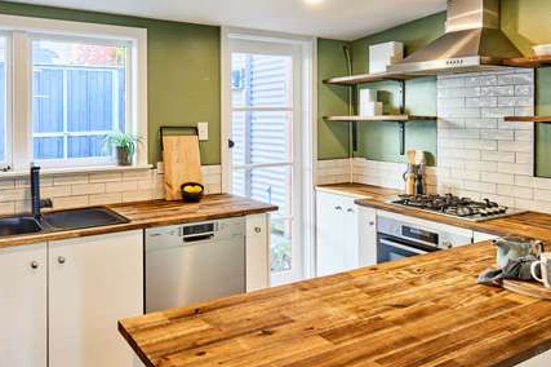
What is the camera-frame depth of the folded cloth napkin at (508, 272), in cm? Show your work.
Opposite edges: (477, 280), (534, 273)
True span across the line of sight: about 18.5 cm
Span in the image = sqrt((534 - 477)^2 + (280 - 273)^2) = 57 px
Focal length: about 510 px
Distance = focal length * true span / span in the image = 510 * 18.5 / 57 = 165.5 cm
